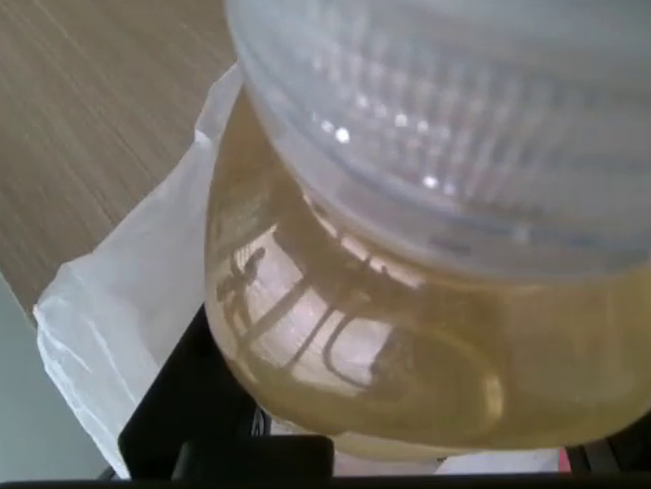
Give me the depth of point (111,159).
Options: 29.4cm | 65.2cm | 43.7cm | 97.2cm
29.4cm
What depth would a depth sensor at the camera report for point (64,43)?
Options: 34.3cm | 20.7cm
34.3cm
For this image, determine the depth of point (214,43).
Options: 18.5cm | 31.4cm
31.4cm
I need to know if point (170,239) is closer than 40cm to the camera.
Options: Yes | No
Yes
